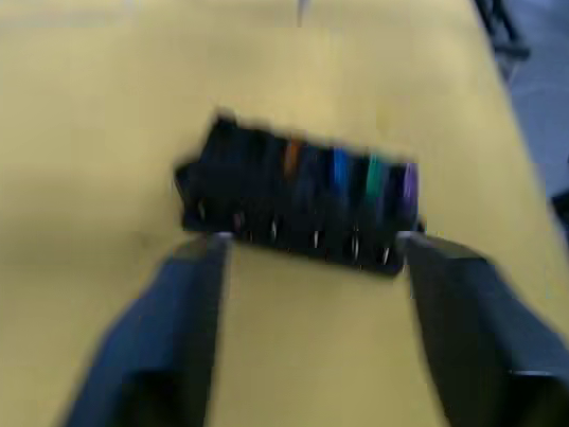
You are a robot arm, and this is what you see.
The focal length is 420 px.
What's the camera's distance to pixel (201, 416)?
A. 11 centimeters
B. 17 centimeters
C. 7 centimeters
C
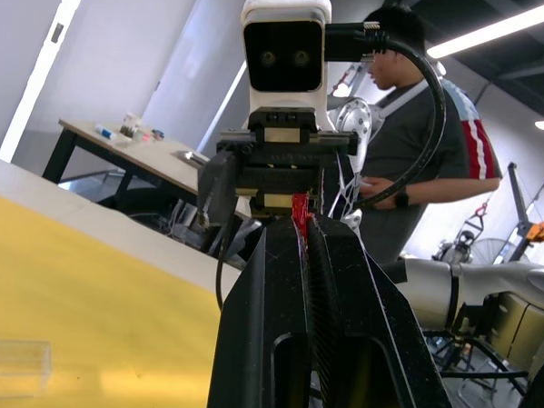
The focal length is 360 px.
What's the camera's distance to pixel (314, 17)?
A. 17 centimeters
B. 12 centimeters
A
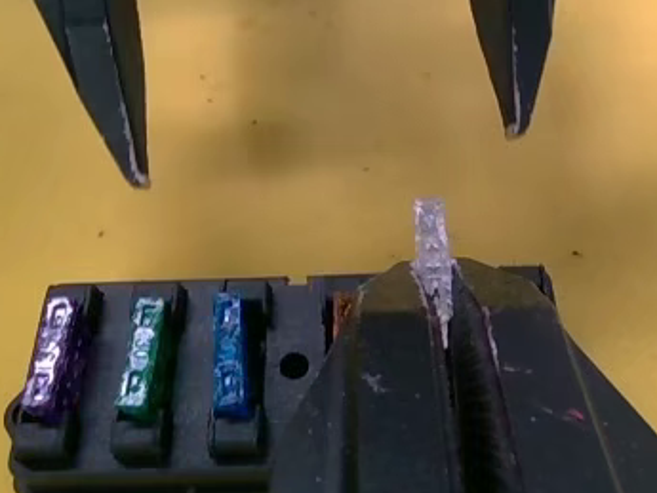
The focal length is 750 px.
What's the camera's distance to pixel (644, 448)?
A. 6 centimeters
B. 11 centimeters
A
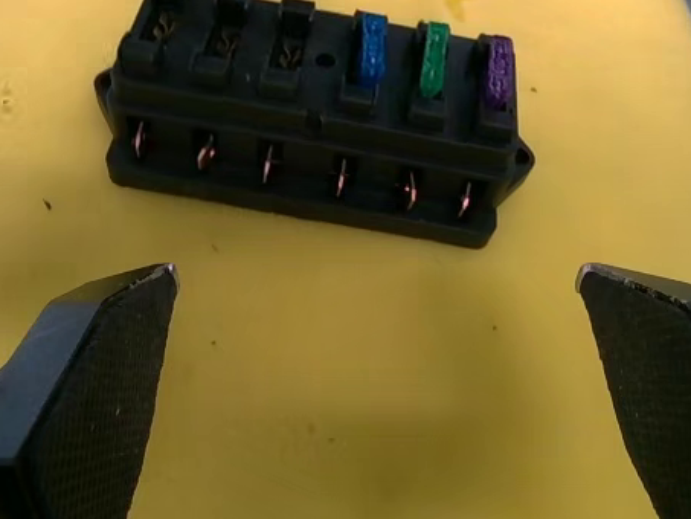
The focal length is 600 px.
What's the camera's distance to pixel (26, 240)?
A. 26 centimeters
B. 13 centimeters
B
